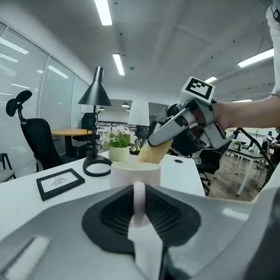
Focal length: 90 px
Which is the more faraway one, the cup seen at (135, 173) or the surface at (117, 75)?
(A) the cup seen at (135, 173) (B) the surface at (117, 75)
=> (B)
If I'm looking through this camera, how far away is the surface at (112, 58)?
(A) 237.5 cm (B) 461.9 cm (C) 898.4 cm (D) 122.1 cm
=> (A)
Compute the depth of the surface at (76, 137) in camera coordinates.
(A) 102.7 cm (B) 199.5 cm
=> (B)
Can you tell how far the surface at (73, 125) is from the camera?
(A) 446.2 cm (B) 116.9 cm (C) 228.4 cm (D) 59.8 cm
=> (C)
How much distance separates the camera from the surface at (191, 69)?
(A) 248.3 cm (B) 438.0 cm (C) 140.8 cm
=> (A)
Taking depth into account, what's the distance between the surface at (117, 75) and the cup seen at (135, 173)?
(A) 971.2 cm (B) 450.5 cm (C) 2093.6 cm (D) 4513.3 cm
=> (B)
